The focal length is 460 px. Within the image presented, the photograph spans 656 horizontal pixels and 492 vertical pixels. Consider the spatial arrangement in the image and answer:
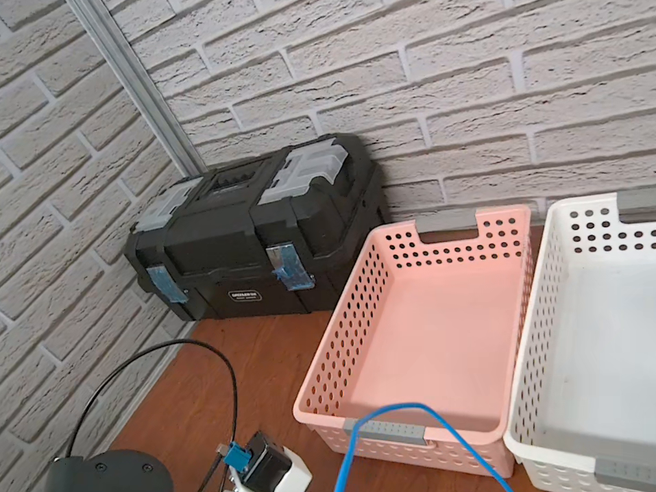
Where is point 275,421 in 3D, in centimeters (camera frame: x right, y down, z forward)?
(-6.6, 20.6, 56.1)

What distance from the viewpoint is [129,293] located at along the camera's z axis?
2.653ft

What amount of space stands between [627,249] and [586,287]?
57 mm

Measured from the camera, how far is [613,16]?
48.8 cm

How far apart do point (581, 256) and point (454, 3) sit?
0.307m

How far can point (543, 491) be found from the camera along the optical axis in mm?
375

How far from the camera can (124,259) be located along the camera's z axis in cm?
81.0

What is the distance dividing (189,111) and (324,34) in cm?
32.5

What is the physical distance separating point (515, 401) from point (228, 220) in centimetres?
42.8

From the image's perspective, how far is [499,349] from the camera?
1.636 ft

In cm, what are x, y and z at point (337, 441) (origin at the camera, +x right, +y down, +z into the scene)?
(1.0, 19.2, 46.4)

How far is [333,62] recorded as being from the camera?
0.671m

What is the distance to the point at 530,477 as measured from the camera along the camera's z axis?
36.6 centimetres

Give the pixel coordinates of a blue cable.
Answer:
(401, 408)

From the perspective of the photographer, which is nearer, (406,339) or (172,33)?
(406,339)

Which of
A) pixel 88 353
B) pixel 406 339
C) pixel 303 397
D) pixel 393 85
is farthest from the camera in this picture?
pixel 88 353

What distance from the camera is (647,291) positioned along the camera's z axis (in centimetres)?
47.2

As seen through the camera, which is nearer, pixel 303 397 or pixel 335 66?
pixel 303 397
